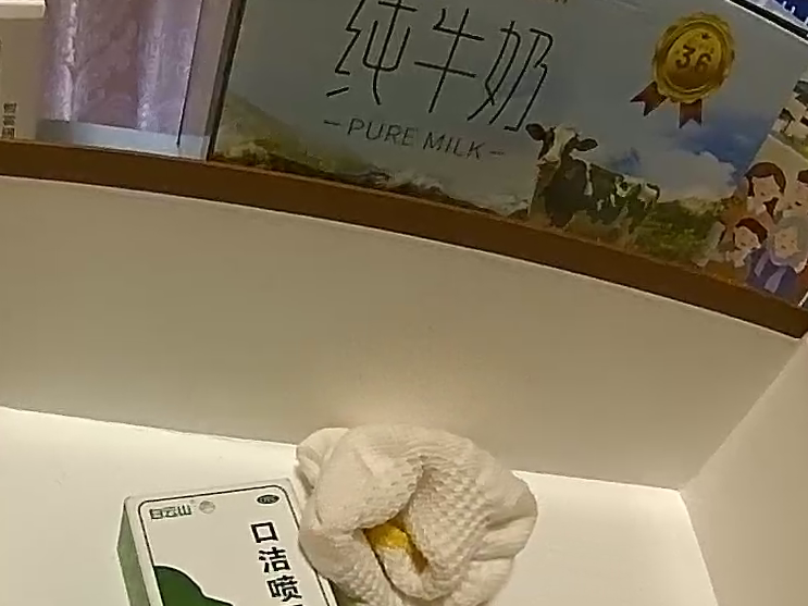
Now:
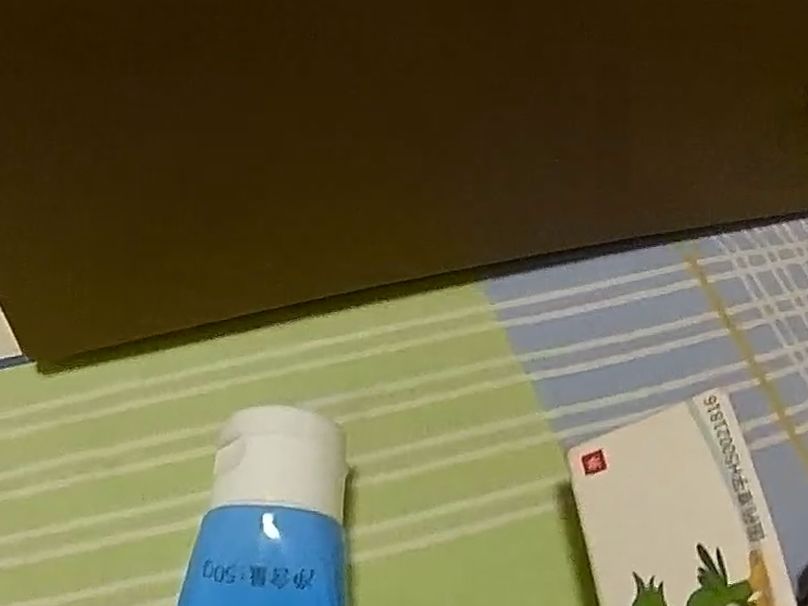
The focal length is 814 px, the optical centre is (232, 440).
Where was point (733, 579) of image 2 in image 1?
out of view
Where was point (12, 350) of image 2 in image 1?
out of view
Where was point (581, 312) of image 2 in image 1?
out of view
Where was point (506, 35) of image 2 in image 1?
out of view
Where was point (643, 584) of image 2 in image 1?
out of view
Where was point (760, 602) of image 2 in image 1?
out of view
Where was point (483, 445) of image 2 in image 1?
out of view
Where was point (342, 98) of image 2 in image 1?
out of view
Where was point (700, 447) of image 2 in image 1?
out of view
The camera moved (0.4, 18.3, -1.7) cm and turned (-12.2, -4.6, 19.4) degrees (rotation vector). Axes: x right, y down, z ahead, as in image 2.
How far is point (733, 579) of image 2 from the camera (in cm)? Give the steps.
Match in image 1: out of view, so can't triangulate
Estimated depth ≈ 12.9 cm
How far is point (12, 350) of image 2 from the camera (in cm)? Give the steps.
Match in image 1: out of view, so can't triangulate
Estimated depth ≈ 21.4 cm
